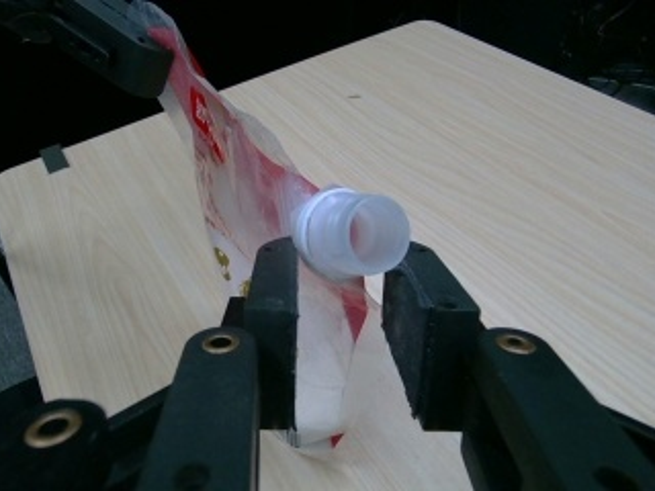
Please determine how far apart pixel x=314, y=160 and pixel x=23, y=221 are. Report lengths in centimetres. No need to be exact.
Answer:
27 centimetres
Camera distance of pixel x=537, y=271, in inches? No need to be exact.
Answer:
13 inches
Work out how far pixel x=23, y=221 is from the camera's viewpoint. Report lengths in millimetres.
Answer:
379 millimetres
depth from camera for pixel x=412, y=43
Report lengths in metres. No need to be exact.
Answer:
0.59 metres
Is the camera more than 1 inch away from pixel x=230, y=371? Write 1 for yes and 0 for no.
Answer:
1
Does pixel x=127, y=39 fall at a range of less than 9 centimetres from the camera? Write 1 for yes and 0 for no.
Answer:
0
